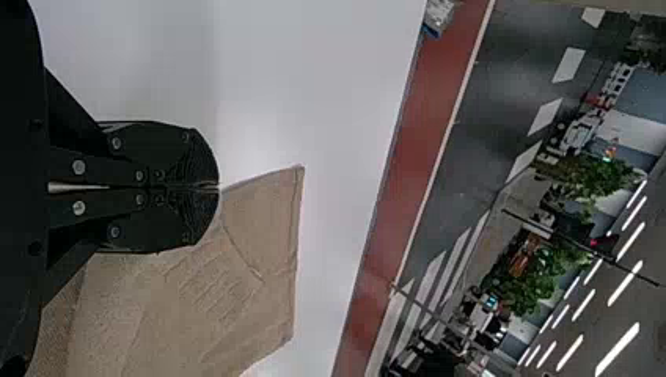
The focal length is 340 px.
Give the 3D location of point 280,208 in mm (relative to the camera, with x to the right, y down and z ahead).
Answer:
(-65, 26, 419)

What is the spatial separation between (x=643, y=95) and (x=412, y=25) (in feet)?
52.79

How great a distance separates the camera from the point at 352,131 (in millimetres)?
466

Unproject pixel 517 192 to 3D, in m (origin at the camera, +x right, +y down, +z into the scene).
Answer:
(4.208, 0.119, 7.728)

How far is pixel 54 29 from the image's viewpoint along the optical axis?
0.671 ft

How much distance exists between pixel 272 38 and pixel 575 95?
1046.2cm

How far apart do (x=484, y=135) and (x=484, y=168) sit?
866mm

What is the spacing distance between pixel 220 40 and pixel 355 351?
4105mm

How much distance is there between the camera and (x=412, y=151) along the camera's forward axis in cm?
261.9

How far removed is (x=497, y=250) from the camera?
966.8 centimetres

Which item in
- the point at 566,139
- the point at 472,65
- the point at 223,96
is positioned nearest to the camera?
the point at 223,96

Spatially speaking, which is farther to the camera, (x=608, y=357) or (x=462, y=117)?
(x=608, y=357)

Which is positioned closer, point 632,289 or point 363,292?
point 363,292

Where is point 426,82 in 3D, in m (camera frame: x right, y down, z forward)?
(0.630, -0.708, 2.294)

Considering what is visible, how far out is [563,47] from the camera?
504.9 centimetres

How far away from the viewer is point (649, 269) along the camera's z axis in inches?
252.95

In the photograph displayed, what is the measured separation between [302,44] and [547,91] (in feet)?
21.58

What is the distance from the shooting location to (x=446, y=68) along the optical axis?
244.7 centimetres

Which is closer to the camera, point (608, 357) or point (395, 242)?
point (395, 242)

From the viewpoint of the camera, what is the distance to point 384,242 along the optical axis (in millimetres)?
3036

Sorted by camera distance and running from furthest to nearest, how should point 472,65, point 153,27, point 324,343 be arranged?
point 472,65 → point 324,343 → point 153,27

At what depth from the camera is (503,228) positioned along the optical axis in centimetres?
859.6

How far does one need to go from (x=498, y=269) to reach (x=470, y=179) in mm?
7939
